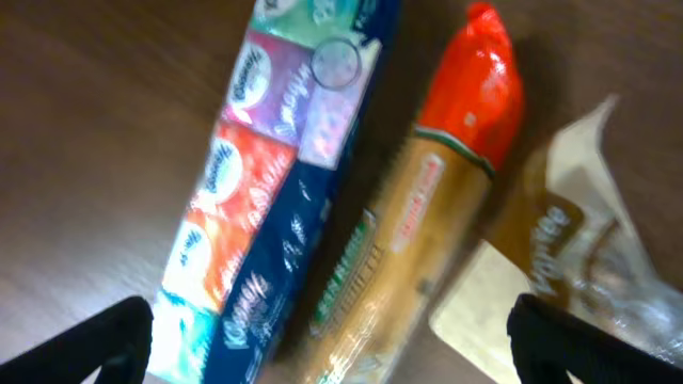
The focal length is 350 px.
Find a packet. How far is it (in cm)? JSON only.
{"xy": [418, 217], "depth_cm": 17.0}
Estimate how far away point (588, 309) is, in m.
0.17
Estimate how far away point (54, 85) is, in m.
0.28
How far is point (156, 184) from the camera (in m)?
0.27
